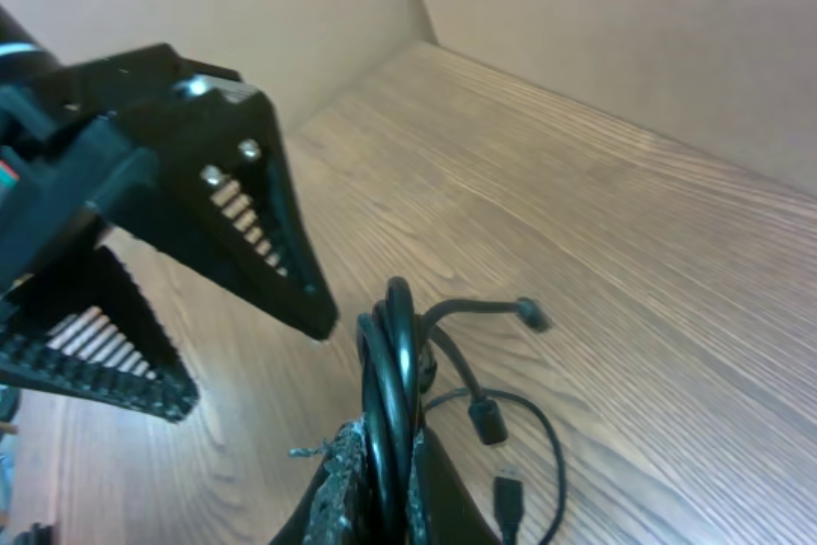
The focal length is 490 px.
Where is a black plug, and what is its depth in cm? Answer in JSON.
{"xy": [483, 411], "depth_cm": 39.8}
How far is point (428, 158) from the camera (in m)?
0.638
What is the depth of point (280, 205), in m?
0.159
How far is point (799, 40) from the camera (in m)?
0.341
